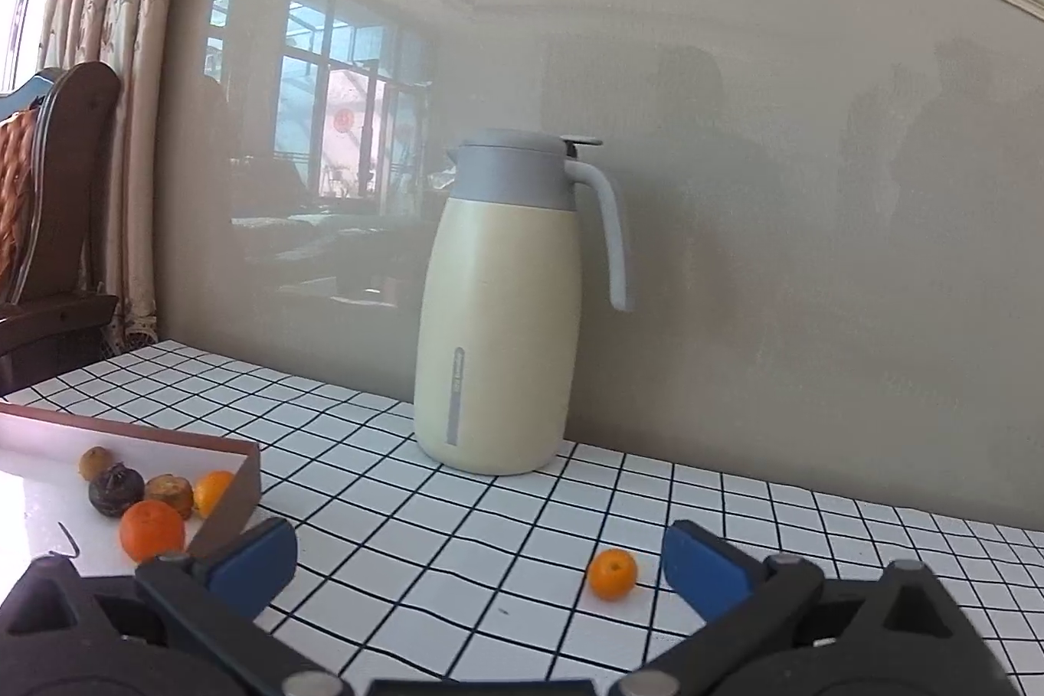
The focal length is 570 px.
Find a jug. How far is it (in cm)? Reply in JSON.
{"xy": [503, 285], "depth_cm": 42.2}
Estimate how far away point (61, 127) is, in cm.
54.7
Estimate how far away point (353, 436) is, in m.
0.515
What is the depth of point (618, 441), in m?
0.564
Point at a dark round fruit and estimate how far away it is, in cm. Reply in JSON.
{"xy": [116, 489], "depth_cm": 32.6}
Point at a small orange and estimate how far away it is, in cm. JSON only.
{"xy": [613, 569], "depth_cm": 32.0}
